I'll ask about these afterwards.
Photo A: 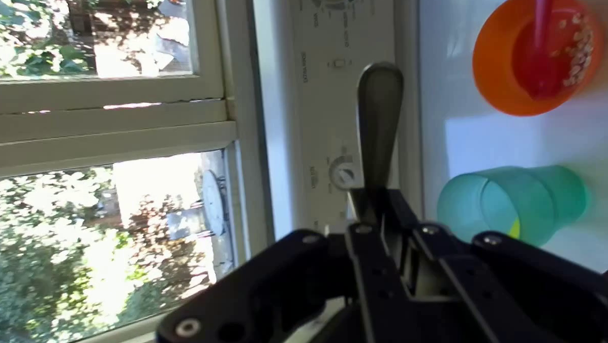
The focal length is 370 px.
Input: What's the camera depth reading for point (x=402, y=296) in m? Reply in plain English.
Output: Looking through the camera, point (x=402, y=296) is about 0.09 metres away.
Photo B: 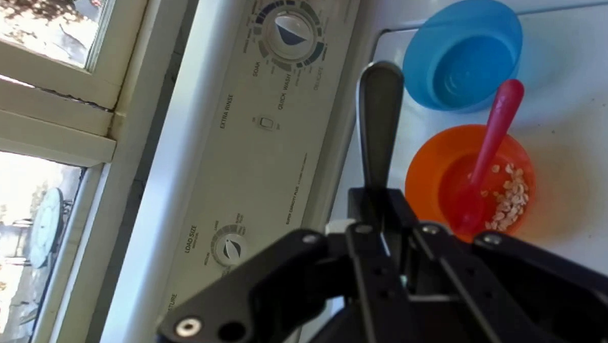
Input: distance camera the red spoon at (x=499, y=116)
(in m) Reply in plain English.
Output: The distance from the camera to the red spoon at (x=499, y=116) comes out to 0.33 metres.
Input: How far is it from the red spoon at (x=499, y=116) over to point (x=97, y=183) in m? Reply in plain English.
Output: Measured point to point, the red spoon at (x=499, y=116) and point (x=97, y=183) are 0.56 metres apart.
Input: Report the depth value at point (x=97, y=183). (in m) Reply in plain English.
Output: The estimated depth of point (x=97, y=183) from the camera is 0.58 metres.
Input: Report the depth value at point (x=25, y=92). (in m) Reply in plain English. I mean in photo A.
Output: The image puts point (x=25, y=92) at a depth of 0.57 metres.
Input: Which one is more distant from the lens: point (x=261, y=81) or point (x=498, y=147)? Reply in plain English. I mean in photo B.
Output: Of the pair point (x=261, y=81) and point (x=498, y=147), the one farther out is point (x=261, y=81).
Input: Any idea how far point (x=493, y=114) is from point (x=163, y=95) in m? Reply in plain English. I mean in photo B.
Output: The distance of point (x=493, y=114) from point (x=163, y=95) is about 0.48 metres.
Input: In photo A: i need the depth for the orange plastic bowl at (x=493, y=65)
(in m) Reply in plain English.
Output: The range from the camera to the orange plastic bowl at (x=493, y=65) is 0.43 metres.
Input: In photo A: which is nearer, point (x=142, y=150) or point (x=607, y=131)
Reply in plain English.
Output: Point (x=142, y=150) and point (x=607, y=131) differ in depth, and the closer of them is point (x=607, y=131).
